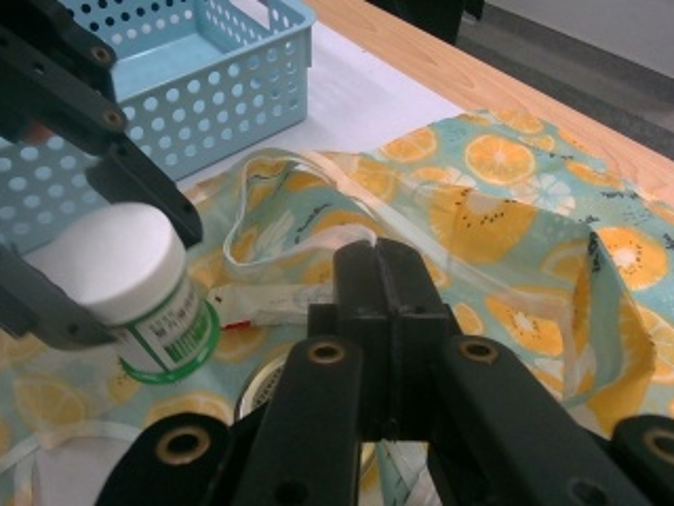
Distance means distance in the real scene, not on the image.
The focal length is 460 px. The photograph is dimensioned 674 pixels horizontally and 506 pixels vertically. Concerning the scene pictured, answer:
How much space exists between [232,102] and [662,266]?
0.296m

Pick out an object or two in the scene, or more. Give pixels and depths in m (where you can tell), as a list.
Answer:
- fabric bag [519, 222]
- light blue perforated basket [234, 95]: 0.315 m
- round metal-lidded jar [260, 391]
- small bottle [123, 279]: 0.132 m

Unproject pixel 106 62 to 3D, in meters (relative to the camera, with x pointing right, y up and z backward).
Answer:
(-0.077, 0.063, -0.150)

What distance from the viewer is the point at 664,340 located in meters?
0.253

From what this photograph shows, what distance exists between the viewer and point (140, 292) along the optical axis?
0.133m

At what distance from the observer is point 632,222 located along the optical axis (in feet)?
0.980

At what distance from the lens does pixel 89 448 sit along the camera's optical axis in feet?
0.739

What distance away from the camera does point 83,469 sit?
0.220 meters

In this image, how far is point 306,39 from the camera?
31.8 centimetres

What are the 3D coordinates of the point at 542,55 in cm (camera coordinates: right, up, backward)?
(70.7, 67.9, -157.7)

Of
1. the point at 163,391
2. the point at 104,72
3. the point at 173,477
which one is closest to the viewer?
the point at 173,477

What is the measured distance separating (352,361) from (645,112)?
5.463 ft

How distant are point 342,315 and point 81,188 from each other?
27.2cm

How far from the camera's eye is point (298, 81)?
1.117 ft

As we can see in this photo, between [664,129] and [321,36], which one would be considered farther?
[664,129]

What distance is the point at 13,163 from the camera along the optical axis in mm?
253

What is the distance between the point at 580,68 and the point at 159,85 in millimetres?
1634

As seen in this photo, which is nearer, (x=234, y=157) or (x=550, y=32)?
(x=234, y=157)
